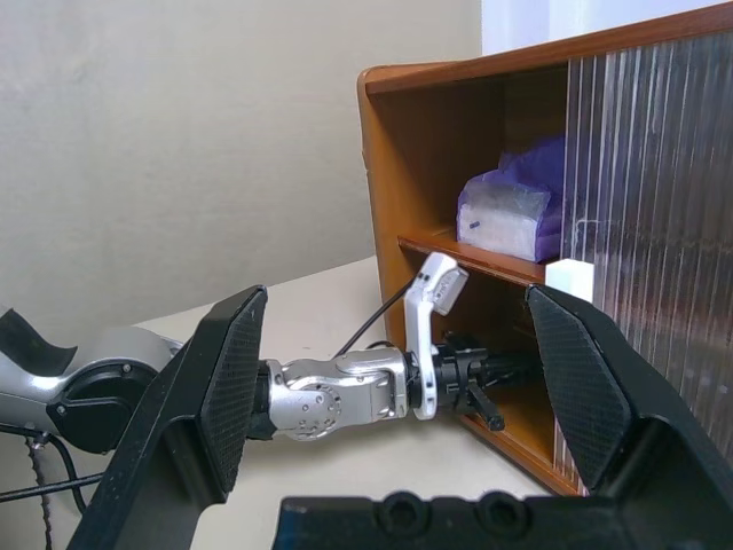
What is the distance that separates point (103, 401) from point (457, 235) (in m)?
0.27

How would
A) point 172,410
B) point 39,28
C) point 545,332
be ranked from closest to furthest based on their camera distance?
point 172,410 < point 545,332 < point 39,28

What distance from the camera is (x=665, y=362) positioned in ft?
0.74

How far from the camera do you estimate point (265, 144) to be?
34.50 inches

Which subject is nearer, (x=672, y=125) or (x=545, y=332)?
(x=545, y=332)

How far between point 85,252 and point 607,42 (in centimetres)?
85.5

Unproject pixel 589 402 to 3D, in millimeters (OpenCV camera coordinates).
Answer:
(41, 23, 79)

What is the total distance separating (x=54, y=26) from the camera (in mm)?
707

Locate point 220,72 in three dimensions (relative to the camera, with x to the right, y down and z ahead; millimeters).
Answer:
(-255, -367, 814)

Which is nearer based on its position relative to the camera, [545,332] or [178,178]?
[545,332]

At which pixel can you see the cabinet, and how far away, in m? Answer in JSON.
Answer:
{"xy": [385, 172], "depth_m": 0.376}

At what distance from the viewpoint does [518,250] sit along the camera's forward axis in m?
0.31

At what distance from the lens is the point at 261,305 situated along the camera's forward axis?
10.5 centimetres

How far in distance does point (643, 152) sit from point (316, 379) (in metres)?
0.23

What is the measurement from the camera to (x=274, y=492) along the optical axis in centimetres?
33.3

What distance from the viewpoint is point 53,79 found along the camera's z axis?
0.72 m

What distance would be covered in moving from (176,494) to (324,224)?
91.0cm

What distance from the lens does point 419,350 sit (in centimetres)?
33.2
